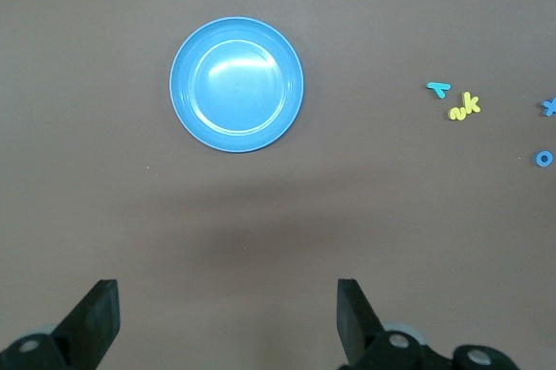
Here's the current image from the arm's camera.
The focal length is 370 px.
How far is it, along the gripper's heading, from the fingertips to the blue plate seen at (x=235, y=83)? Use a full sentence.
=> Projected onto the approach axis, the distance from the fingertips to the blue plate seen at (x=235, y=83) comes to 0.411 m.
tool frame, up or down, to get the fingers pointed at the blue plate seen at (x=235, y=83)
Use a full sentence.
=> For pointing at the blue plate seen at (x=235, y=83), the required vertical shift in the gripper frame is up.
